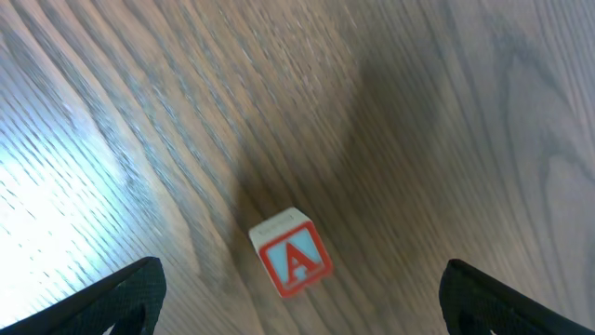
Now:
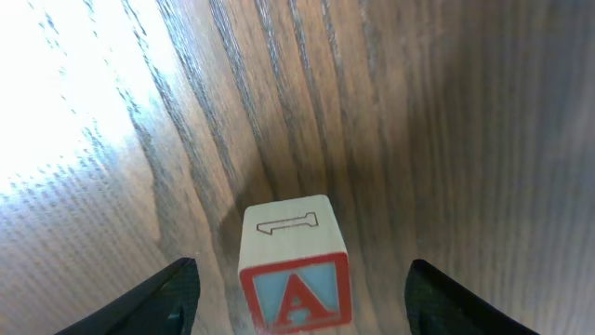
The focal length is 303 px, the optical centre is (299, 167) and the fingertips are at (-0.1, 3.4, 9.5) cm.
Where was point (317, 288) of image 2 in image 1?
[304, 249]
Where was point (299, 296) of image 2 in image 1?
[295, 257]
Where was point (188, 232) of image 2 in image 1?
[217, 260]
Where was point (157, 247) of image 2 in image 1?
[199, 278]
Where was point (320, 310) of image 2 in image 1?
[311, 264]
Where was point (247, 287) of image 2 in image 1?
[265, 260]
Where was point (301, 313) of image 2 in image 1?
[301, 269]
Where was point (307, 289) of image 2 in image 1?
[298, 251]
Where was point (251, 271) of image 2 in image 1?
[263, 247]
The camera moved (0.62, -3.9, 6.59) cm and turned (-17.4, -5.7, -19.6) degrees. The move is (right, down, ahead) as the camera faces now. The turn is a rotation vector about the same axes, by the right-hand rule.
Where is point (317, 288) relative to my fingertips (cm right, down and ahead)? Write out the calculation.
In image 1: (304, 249)
Lens distortion: small
With the camera's turn undone = (304, 249) rotated by (17.4, 5.7, 19.6) degrees = (322, 159)
Shift in y = 159 - 288 = -129 px
Pixels from centre = 159 - 167 = -8 px
Depth = (focal length × move down - pixels from centre × move ahead) / shift = (303 × (-3.9) - (-8) × 6.59) / (-129) = (-1181.7 - (-52.72)) / (-129) = -1128.98 / (-129) = 8.8 cm
Right of the camera = (x - centre x) × depth / focal length = (317 - 299) × 8.8 / 303 = 0.5 cm
Down from the camera = (y - centre y) × depth / focal length = (288 - 167) × 8.8 / 303 = 3.5 cm
Offset = (right, down, depth) - fingertips = (0.5, 3.5, 8.8) - (-0.1, 3.4, 9.5) = (0.6, 0.1, -0.7) cm
Between the fingers? yes
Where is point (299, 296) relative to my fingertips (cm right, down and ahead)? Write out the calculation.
In image 1: (295, 257)
Lens distortion: small
With the camera's turn undone = (295, 257) rotated by (17.4, 5.7, 19.6) degrees = (311, 163)
Shift in y = 163 - 296 = -133 px
Pixels from centre = 163 - 167 = -4 px
Depth = (focal length × move down - pixels from centre × move ahead) / shift = (303 × (-3.9) - (-4) × 6.59) / (-133) = (-1181.7 - (-26.36)) / (-133) = -1155.34 / (-133) = 8.7 cm
Right of the camera = (x - centre x) × depth / focal length = (299 - 299) × 8.7 / 303 = 0.0 cm
Down from the camera = (y - centre y) × depth / focal length = (296 - 167) × 8.7 / 303 = 3.7 cm
Offset = (right, down, depth) - fingertips = (0.0, 3.7, 8.7) - (-0.1, 3.4, 9.5) = (0.1, 0.3, -0.8) cm
Between the fingers? yes
